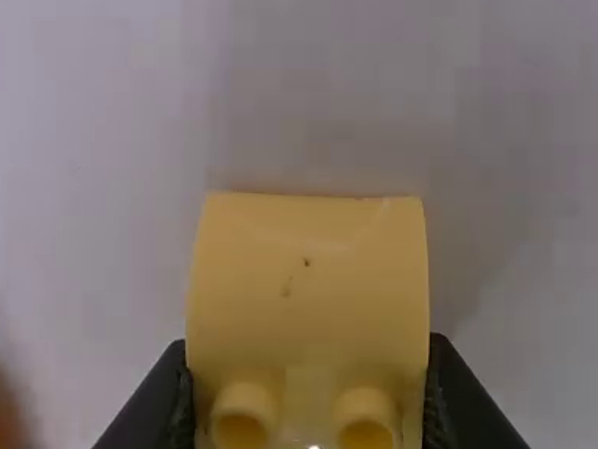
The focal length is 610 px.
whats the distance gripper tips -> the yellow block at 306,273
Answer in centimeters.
2.4 centimeters, roughly.
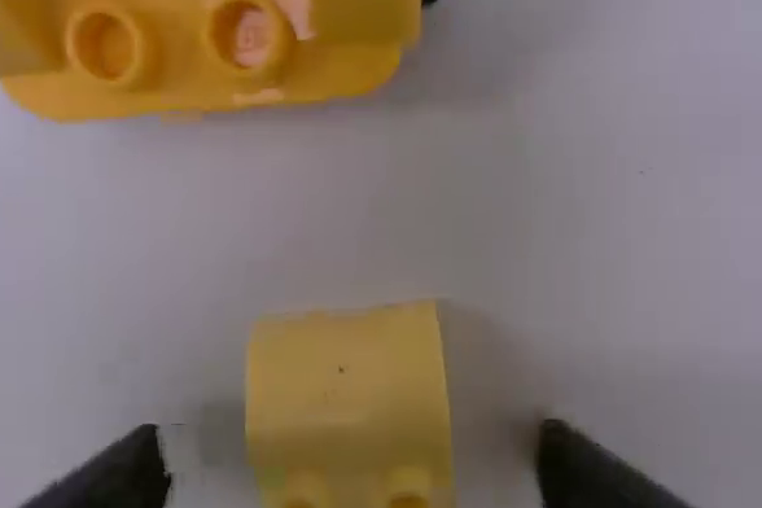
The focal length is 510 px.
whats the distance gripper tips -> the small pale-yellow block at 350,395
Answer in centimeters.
2.7 centimeters, roughly.
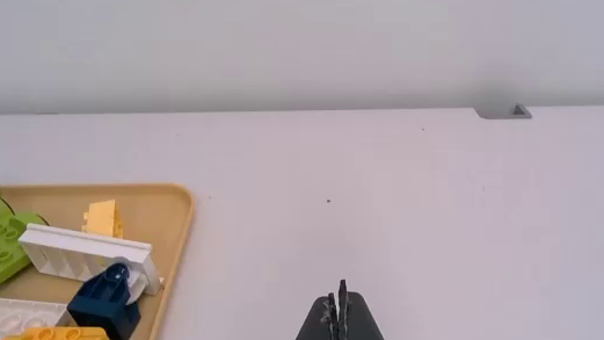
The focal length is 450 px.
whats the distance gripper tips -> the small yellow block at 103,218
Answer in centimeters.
31.0 centimeters, roughly.
